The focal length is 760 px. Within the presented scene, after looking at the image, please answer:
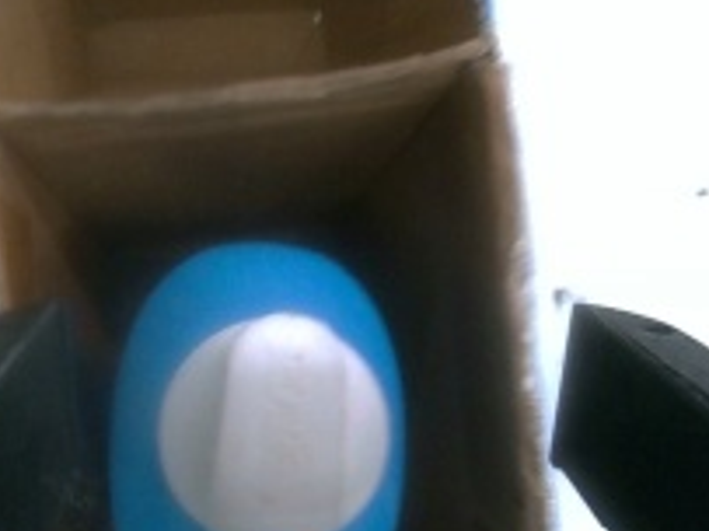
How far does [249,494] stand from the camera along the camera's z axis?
0.309ft

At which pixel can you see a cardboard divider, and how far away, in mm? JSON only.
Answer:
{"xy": [235, 96], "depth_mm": 141}

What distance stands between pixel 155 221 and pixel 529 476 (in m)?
0.131

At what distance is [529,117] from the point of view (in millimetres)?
332

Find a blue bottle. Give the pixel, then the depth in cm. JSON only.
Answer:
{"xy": [256, 466], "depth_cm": 9.3}

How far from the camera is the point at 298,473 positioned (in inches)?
3.74

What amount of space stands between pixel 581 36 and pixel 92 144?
25.2 cm

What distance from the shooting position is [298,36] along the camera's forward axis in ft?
1.019

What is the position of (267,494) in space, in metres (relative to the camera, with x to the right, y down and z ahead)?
(-0.011, 0.029, 0.094)

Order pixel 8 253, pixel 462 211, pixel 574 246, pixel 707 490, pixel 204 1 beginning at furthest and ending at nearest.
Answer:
pixel 574 246, pixel 204 1, pixel 462 211, pixel 8 253, pixel 707 490

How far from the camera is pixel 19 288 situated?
13.5 cm

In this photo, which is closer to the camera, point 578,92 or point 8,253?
point 8,253

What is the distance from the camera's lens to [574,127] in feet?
1.096

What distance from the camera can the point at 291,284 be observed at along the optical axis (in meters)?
0.129

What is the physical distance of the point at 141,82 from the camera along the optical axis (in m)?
0.296

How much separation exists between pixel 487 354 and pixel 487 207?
0.028 m

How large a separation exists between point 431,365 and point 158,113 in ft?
0.288

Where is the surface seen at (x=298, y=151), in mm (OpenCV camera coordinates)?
(-14, -26, 179)

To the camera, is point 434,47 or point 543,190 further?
point 543,190
